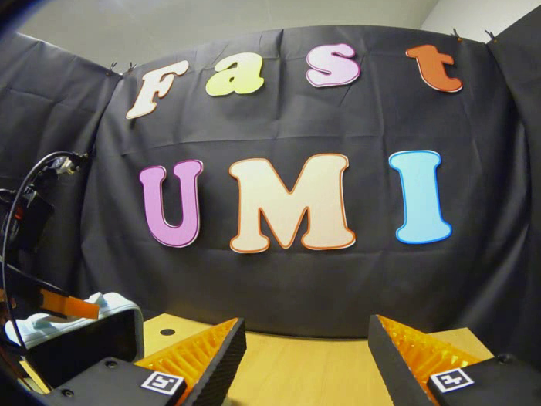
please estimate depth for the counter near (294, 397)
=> The depth is 15.6 inches.
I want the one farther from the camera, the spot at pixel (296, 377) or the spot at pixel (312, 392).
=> Probably the spot at pixel (296, 377).
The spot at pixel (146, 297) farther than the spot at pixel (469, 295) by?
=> Just about 11.1 inches.
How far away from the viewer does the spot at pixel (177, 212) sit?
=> It's roughly 31.7 inches from the lens.
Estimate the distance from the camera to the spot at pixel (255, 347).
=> About 25.0 inches from the camera.
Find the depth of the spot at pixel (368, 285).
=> 25.3 inches or so.
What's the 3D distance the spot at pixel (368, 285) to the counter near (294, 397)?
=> Around 16.4 inches.
